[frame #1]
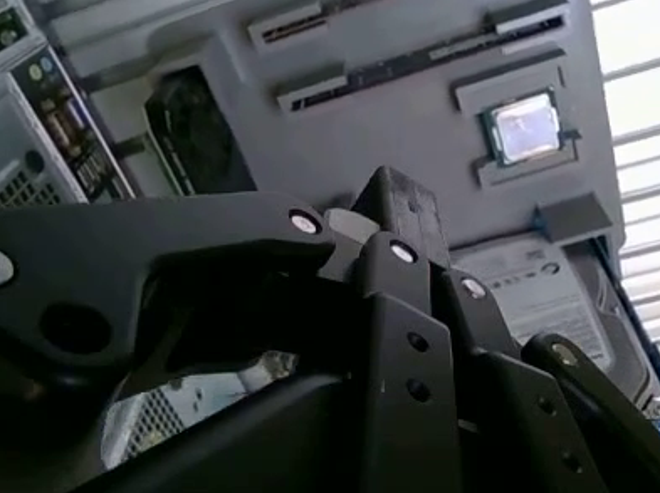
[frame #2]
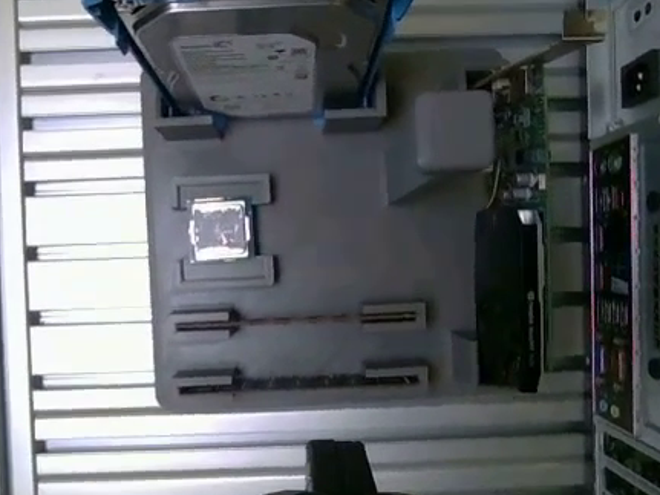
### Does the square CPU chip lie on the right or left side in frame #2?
Left.

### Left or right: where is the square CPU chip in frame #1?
Right.

